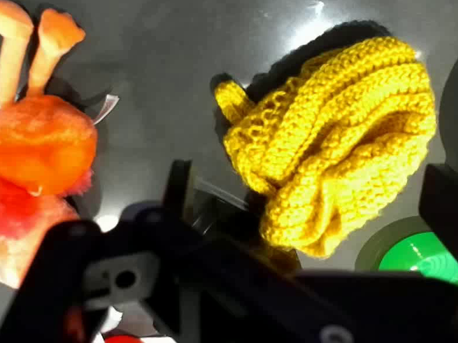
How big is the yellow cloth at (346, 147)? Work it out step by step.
Physical span ≈ 16.1 cm
Edge pixels: (243, 179), (435, 121)
Span in pixels = √((435 − 243)² + (179 − 121)²) = 201 px
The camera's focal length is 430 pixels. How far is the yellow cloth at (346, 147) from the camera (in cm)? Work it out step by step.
Depth = focal length × physical span ÷ span in pixels = 430 × 16.1 ÷ 201 = 34.4 cm
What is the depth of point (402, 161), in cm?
32.7
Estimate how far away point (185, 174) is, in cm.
14.2
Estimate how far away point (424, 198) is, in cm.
15.9
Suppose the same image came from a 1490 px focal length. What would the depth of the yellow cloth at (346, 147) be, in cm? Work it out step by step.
Depth = focal length × physical span ÷ span in pixels = 1490 × 16.1 ÷ 201 = 119.3 cm
